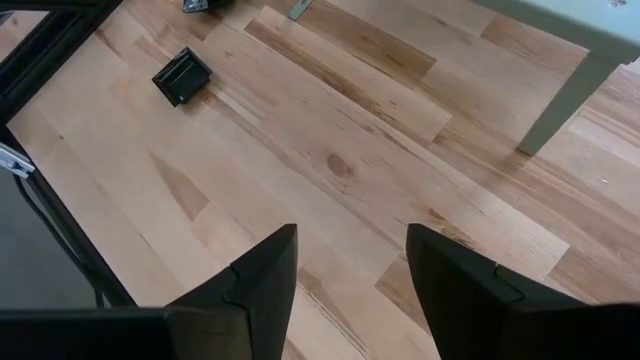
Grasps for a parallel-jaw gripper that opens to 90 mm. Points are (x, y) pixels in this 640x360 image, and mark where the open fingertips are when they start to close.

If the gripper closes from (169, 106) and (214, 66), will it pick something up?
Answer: Yes

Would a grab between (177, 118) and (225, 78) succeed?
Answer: No

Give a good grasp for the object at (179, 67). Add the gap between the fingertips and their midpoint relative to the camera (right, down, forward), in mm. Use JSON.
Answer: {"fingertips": [[162, 103], [209, 57]], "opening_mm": 83, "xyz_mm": [-176, -126, 408]}

